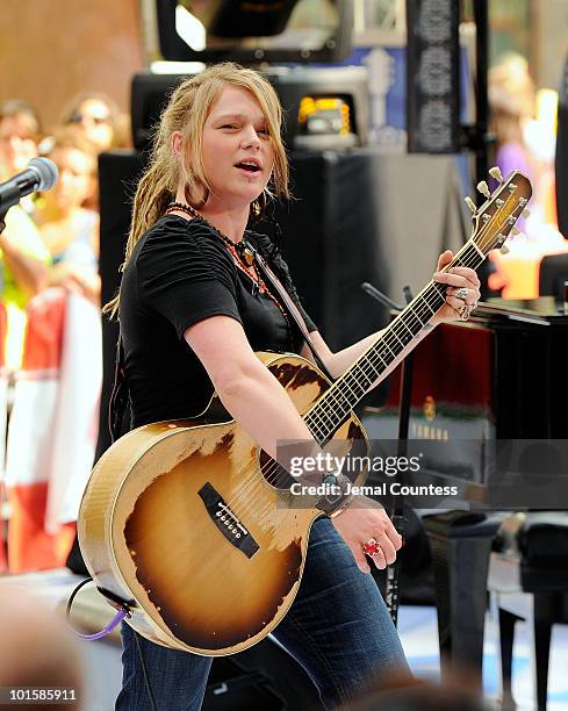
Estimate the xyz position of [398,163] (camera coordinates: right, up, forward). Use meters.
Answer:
(0.40, 0.66, 10.05)

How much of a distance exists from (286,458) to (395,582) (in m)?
1.91

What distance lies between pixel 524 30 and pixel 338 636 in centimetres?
1741

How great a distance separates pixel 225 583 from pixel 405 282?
524 cm

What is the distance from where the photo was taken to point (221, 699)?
7609 millimetres

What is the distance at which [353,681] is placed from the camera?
4.98 meters

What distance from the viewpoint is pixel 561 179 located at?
27.1 ft

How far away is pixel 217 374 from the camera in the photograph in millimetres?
4703

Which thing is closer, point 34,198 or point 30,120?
point 34,198

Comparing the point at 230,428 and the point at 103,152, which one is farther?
the point at 103,152

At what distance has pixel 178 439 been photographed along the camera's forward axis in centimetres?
486

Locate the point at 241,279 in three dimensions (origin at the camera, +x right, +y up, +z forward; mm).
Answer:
(-76, 134, 5133)

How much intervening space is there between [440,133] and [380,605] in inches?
210

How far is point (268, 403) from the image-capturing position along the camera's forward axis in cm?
469

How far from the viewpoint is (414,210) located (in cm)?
1015

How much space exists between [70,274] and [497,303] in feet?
15.5

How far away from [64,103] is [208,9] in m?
10.6

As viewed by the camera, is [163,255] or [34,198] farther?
[34,198]

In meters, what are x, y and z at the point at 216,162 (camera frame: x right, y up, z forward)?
(-0.12, 0.34, 5.09)

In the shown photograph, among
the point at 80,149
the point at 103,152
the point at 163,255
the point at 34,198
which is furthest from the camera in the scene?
the point at 80,149

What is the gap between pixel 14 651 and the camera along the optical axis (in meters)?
5.62

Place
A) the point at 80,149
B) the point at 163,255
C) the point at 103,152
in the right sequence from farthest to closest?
the point at 80,149
the point at 103,152
the point at 163,255

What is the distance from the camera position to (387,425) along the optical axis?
773cm
